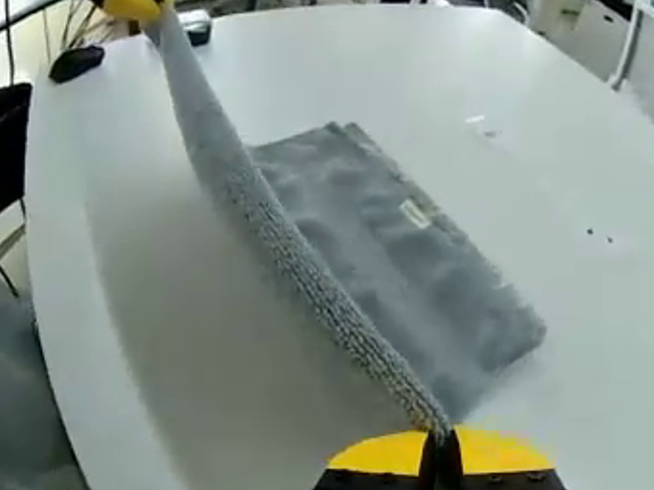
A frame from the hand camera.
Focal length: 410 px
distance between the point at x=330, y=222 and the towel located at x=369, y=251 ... 47 mm
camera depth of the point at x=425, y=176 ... 455 mm
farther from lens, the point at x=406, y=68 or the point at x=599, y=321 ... the point at x=406, y=68
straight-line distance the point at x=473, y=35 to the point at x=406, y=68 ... 317 mm
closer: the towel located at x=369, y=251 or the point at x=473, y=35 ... the towel located at x=369, y=251
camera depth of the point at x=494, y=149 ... 511 mm
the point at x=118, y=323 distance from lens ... 304 mm
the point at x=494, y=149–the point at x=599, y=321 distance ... 273 mm
